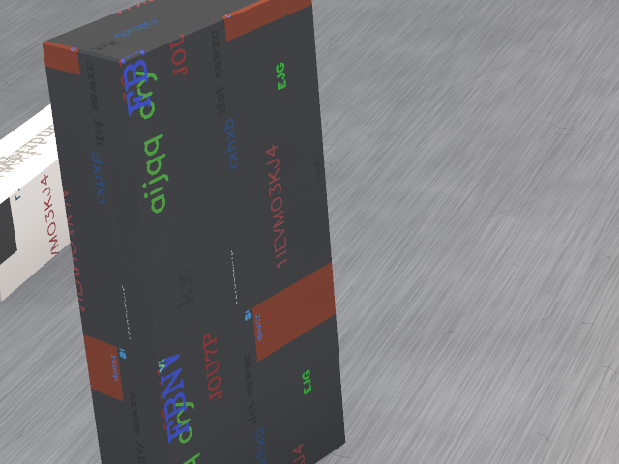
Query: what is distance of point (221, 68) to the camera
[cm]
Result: 58.5 cm
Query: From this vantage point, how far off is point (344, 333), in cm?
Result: 75.9 cm
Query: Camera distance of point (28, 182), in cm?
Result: 81.7 cm
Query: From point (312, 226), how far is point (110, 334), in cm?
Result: 8.1 cm
